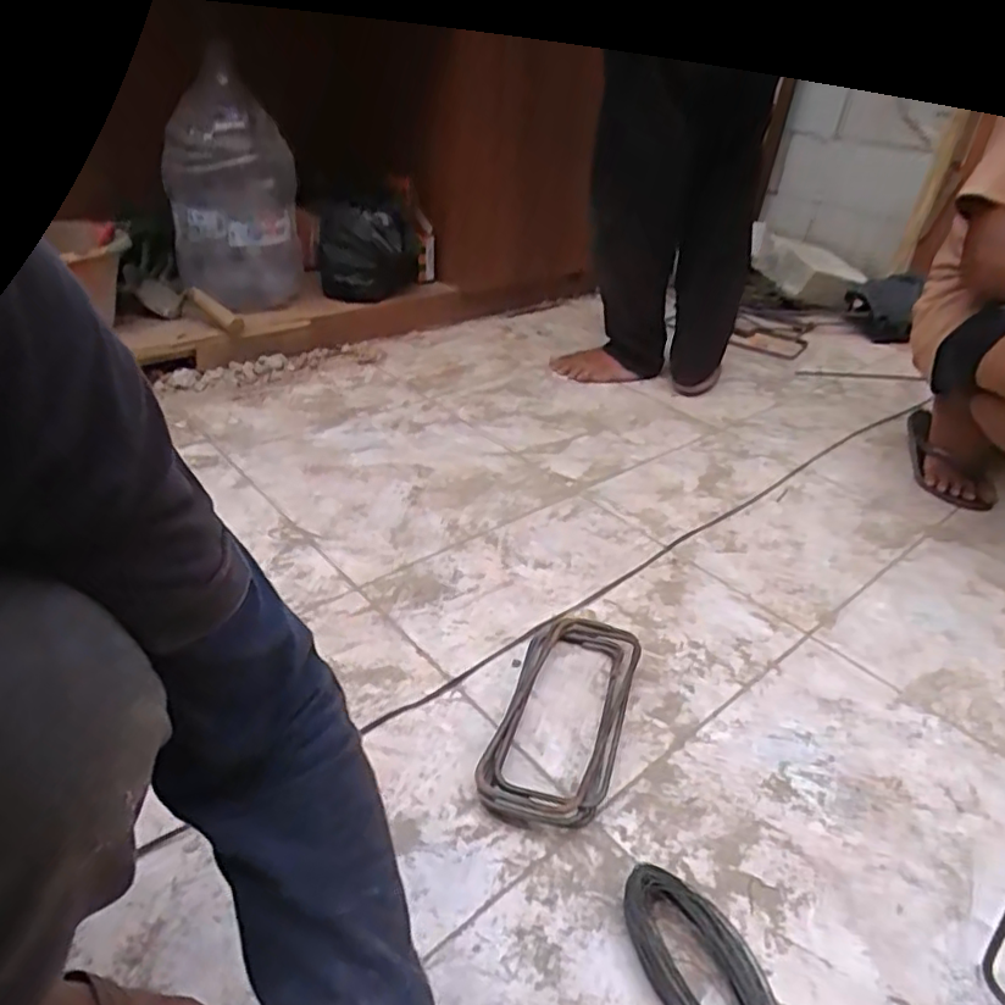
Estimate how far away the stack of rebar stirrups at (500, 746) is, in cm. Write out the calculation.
Edges: (580, 617), (528, 823)
Real span ≈ 22.0 cm
Apparent span = √((580 - 528)² + (823 - 617)²) = 212 px
Focal length ≈ 700 px
Distance from the camera = focal length × real span / apparent span = 700 × 22.0 / 212 = 72.6 cm
